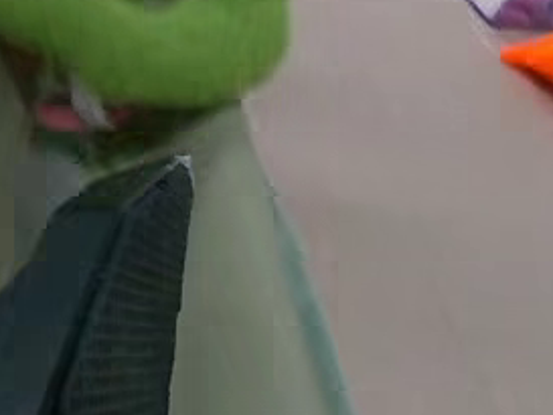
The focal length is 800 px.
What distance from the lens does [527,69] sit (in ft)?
1.960

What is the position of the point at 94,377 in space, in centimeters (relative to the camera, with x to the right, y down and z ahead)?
(-1.5, 1.4, 7.0)

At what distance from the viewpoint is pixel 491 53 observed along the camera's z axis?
1.926ft

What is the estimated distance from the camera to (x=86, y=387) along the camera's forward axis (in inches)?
2.67

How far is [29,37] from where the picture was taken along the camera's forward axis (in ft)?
0.592

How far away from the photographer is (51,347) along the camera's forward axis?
0.219ft

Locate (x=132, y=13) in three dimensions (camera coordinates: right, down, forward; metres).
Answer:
(-0.034, -0.046, 0.185)

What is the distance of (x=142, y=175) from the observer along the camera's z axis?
0.304 feet

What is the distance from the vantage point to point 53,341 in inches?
2.63

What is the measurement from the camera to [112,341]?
2.89 inches

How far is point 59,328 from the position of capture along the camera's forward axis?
0.223 ft

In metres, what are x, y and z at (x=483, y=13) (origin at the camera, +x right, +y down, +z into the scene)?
(0.170, -0.159, 0.629)
